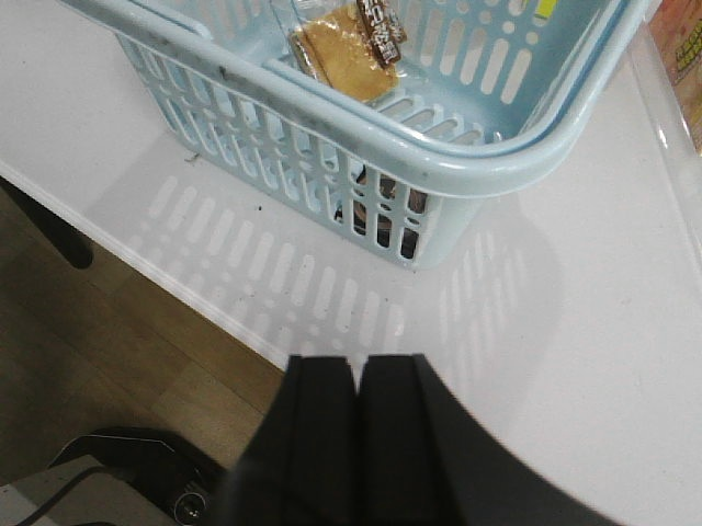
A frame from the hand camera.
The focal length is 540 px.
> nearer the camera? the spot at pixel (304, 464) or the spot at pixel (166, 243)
spot at pixel (304, 464)
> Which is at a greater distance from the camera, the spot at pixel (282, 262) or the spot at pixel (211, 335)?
spot at pixel (211, 335)
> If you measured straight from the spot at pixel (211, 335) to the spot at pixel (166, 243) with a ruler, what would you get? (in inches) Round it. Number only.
33
